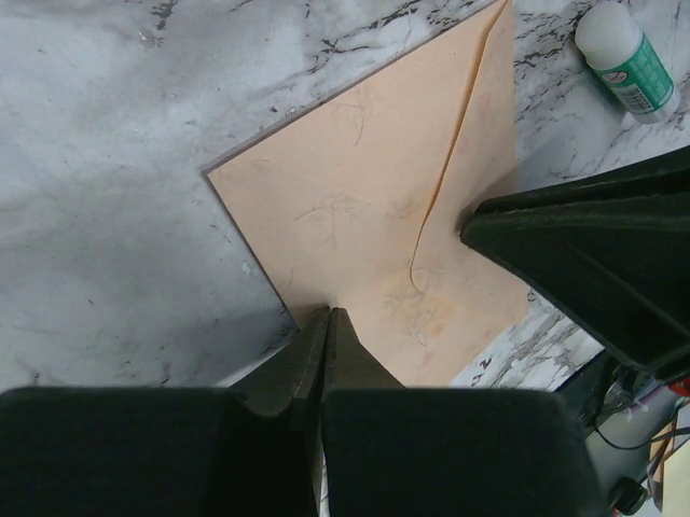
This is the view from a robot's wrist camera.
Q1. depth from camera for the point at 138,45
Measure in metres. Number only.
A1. 0.09

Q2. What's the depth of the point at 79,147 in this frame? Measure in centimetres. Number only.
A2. 9

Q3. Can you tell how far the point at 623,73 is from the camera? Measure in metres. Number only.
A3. 0.17

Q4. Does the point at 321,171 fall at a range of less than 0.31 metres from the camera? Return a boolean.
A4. true

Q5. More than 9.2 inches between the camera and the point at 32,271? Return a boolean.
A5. false

